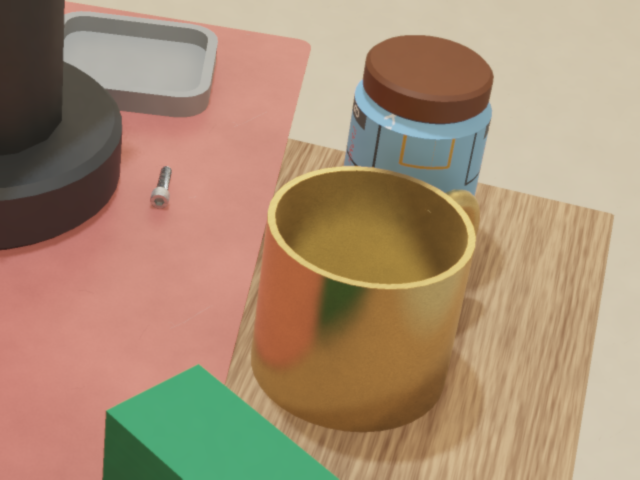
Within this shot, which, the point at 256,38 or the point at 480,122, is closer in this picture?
the point at 480,122

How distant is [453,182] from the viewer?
2.346 feet

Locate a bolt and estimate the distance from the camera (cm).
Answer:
(161, 189), 76.3 cm

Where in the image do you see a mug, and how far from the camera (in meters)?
(353, 327), 0.621 meters

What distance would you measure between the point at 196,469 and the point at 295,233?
162 millimetres

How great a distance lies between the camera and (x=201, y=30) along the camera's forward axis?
89.1cm

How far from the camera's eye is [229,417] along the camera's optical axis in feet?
1.87

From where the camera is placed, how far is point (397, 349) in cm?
63.0

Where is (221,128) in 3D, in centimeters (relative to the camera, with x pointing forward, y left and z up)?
(83.3, 5.3, 6.0)

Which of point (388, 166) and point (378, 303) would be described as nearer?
point (378, 303)

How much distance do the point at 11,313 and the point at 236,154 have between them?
17.5 cm

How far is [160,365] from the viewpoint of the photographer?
67.1cm

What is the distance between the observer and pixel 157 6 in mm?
2840

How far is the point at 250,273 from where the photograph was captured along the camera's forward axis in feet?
2.40

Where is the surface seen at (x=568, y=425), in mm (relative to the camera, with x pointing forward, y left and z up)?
(673, -108, -80)

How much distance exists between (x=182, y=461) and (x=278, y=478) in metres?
0.03

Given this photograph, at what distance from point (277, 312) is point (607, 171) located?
1987mm

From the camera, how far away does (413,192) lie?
67.7 cm
